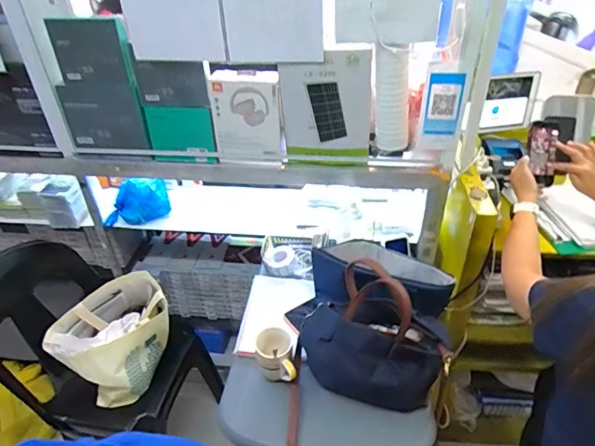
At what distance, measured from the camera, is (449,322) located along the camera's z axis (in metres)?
1.151

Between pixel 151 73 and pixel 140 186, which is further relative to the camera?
pixel 140 186

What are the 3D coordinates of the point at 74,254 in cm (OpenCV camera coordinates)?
(-71.2, 10.0, 139.4)

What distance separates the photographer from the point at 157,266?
4.888 feet

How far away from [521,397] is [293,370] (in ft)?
3.232

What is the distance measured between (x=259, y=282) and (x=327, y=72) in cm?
56.2

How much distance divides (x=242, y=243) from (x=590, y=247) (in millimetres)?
1057

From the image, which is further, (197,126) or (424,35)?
(197,126)

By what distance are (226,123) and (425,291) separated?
0.621m

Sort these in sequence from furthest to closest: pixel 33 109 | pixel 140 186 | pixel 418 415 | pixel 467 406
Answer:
1. pixel 467 406
2. pixel 140 186
3. pixel 33 109
4. pixel 418 415

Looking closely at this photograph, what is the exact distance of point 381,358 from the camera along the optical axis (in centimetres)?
81.2

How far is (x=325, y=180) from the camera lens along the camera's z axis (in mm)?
1113

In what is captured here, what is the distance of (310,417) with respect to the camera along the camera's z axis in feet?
2.877

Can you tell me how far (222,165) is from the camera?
1.128 metres

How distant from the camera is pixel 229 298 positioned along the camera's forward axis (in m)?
1.546

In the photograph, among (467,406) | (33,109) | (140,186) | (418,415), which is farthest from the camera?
(467,406)

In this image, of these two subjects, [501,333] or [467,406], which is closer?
[501,333]

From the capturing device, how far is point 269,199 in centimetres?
140.5

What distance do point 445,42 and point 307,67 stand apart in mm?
300

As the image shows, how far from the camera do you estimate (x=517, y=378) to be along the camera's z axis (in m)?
1.402

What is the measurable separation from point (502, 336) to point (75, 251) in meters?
1.318

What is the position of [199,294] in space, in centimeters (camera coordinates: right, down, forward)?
(-34.8, 25.4, 154.3)

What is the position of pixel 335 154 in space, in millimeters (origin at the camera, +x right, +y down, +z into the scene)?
(97, -173, 1079)
